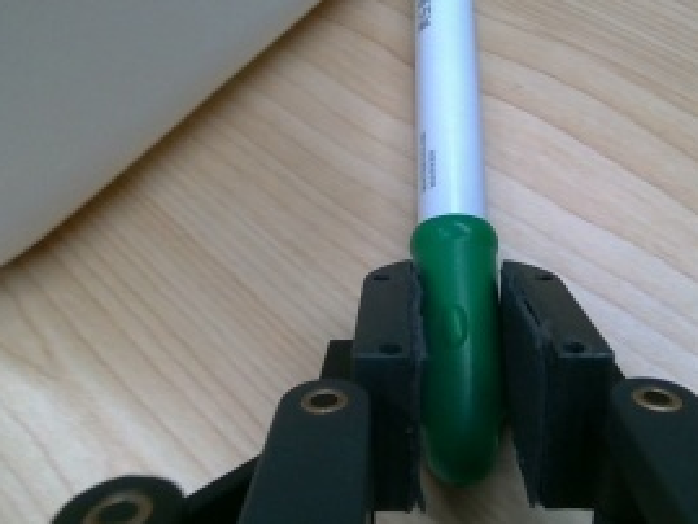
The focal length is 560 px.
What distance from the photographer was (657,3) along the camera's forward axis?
147 mm

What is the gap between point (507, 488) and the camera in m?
0.10

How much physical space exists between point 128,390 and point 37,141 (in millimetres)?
48

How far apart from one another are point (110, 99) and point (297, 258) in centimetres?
4.6

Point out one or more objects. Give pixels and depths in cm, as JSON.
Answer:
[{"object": "white-barrelled marker", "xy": [457, 335], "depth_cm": 8.7}]

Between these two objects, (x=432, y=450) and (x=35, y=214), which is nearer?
(x=432, y=450)

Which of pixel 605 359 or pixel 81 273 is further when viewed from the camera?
pixel 81 273

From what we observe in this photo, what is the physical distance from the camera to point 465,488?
94 mm

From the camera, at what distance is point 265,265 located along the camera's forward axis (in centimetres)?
12.2

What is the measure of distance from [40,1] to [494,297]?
8.2 cm

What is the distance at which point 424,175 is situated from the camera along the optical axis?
102mm

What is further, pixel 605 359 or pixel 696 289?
pixel 696 289

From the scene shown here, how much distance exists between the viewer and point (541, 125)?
132 mm

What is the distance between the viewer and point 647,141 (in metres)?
0.13

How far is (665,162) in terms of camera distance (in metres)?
0.12

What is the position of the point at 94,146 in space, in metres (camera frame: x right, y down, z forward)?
(-0.047, -0.022, 0.111)

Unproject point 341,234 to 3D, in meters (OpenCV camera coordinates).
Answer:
(-0.001, -0.006, 0.124)

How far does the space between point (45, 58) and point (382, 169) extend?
0.07 meters
